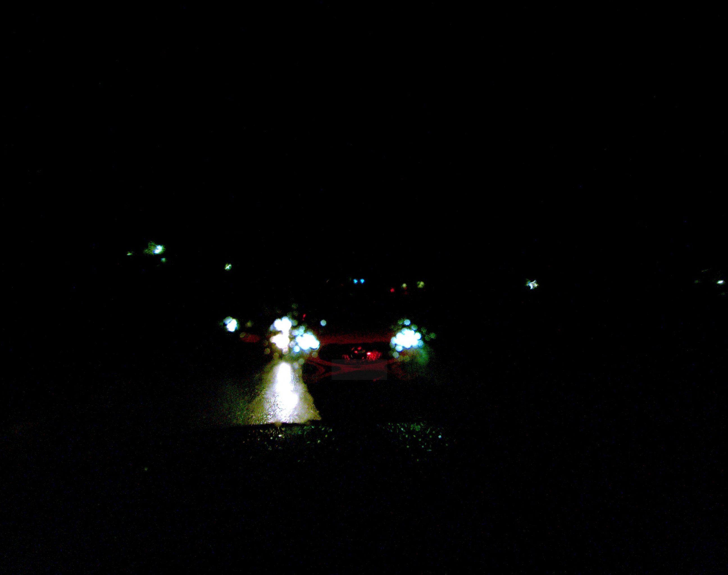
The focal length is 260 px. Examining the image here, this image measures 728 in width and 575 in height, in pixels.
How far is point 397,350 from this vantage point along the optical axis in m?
3.36

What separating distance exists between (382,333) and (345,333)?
544 millimetres

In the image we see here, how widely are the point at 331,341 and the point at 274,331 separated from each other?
2.86 metres

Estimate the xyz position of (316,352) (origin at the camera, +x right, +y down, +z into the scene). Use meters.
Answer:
(-0.64, 0.81, 3.34)

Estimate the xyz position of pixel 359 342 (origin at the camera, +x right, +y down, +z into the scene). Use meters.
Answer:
(-0.08, 0.70, 3.47)

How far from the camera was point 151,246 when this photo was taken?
59223 millimetres

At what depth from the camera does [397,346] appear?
3477 millimetres

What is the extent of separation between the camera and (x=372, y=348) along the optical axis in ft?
11.0

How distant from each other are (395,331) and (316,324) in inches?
53.4

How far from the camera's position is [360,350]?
3.29m

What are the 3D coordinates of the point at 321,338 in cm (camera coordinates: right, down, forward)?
(-63, 69, 369)

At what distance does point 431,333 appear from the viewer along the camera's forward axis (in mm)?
8950

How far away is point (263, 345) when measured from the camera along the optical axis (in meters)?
5.69

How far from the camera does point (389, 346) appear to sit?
3.40m

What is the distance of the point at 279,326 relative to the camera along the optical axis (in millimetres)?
5929
